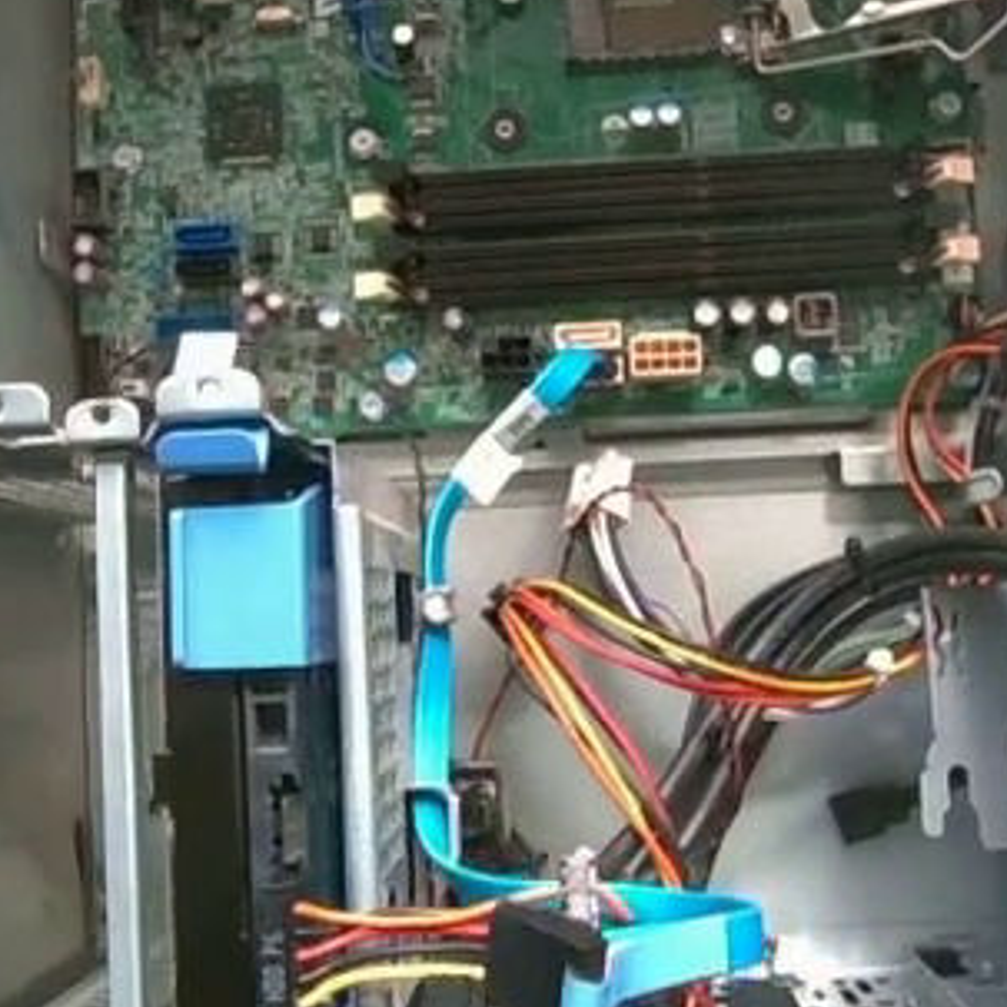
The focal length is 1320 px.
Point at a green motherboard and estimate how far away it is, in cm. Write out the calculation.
Location: (526, 24)
Edge pixels: (78, 73), (958, 73)
Size in the image = 958 - 78 = 880 px
True size ≈ 23.9 cm
Depth = focal length × true size / size in the image = 1320 × 23.9 / 880 = 35.8 cm
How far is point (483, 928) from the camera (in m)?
0.21
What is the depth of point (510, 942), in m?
0.17
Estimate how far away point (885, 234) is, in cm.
34.4
